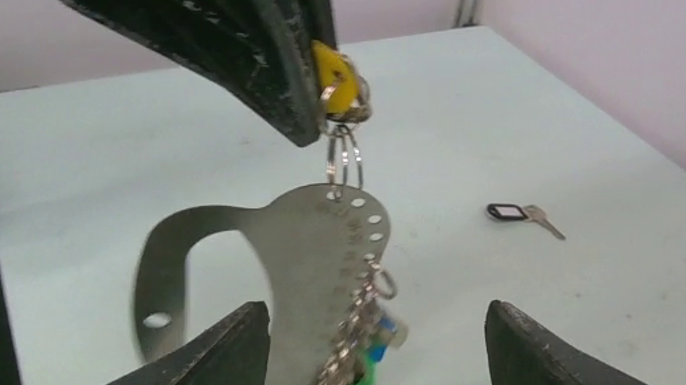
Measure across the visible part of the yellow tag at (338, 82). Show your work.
Real size ≈ 1.7 cm
Edge pixels: (330, 48), (345, 111)
Size in pixels = √((345 − 330)² + (111 − 48)²) = 65 px
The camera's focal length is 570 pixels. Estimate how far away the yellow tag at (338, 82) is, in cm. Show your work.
Distance from the camera = focal length × real size / size in pixels = 570 × 1.7 / 65 = 14.9 cm
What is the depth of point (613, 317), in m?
0.50
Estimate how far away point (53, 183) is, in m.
0.52
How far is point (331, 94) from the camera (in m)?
0.15
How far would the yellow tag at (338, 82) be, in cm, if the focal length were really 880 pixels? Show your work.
Distance from the camera = focal length × real size / size in pixels = 880 × 1.7 / 65 = 23.0 cm
